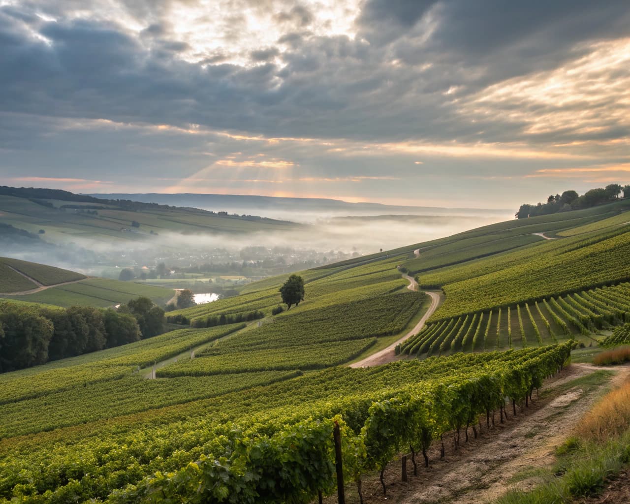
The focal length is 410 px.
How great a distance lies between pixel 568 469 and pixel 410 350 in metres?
44.0

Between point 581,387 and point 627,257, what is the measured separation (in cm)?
5766

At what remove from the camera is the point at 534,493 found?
9297 millimetres

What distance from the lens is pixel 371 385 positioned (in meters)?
38.5

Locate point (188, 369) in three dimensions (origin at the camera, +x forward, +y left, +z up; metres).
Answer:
(62.38, 19.18, -17.77)

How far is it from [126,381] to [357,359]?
109 feet

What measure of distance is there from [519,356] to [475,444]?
18496mm

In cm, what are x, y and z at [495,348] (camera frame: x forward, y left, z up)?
(4669, -2049, -1090)

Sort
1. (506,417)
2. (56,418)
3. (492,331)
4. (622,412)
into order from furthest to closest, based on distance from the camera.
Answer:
(492,331)
(56,418)
(506,417)
(622,412)

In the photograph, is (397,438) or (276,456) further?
(397,438)

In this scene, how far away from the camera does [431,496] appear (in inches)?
485

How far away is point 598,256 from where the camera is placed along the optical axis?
76.4 metres

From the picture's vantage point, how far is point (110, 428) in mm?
34812

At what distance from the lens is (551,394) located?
25109mm

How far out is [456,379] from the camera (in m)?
21.4

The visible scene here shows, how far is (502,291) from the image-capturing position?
73.6m

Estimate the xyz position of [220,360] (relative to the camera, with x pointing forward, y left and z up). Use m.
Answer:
(67.06, 15.42, -17.66)

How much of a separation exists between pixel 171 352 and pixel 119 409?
33289 mm

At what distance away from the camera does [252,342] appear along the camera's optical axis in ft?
257

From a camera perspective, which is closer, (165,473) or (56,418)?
(165,473)

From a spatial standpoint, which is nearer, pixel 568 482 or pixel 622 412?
pixel 568 482

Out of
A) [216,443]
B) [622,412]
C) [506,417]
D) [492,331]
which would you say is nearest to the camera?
[622,412]

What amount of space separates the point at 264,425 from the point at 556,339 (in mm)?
35829
